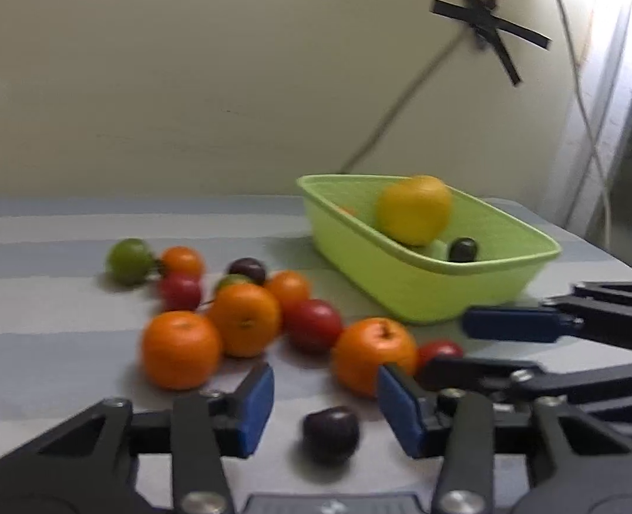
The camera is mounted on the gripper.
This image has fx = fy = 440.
(1) For this photo, is the point at [501, 217] or the point at [112, 259] closer to the camera?
Solution: the point at [112, 259]
(2) For this photo, is the point at [585, 23] or the point at [177, 138] closer to the camera?
Solution: the point at [177, 138]
(3) For this photo, is the point at [214, 127] or the point at [350, 420] closer to the camera?
Solution: the point at [350, 420]
(4) Is the point at [332, 28] at less than 70cm from the camera?
Solution: yes
(5) How far do you reckon the point at [585, 23] is from the point at [501, 217]?
Solution: about 48.7cm
(6) How far is it from the point at [112, 259] over to the point at [332, 28]?
Solution: about 33.3cm
